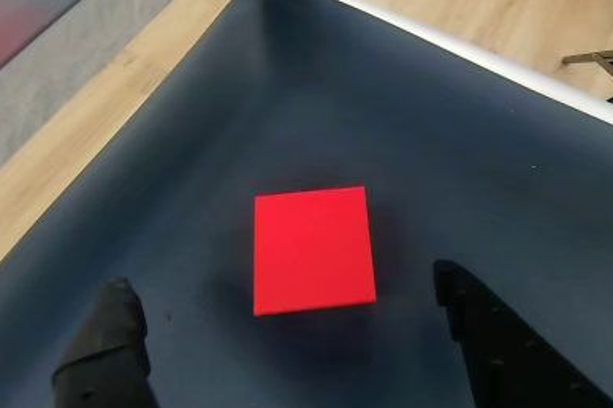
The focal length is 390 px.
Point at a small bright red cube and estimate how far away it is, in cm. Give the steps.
Location: (311, 236)
Opposite edges: (303, 191), (315, 308)
Span in pixels = √((315 − 303)² + (308 − 191)²) = 118 px
Physical span ≈ 2.9 cm
Depth = focal length × physical span / span in pixels = 390 × 2.9 / 118 = 9.6 cm
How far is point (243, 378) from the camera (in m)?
0.112
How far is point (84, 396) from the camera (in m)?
0.076
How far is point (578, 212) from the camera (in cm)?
13.0
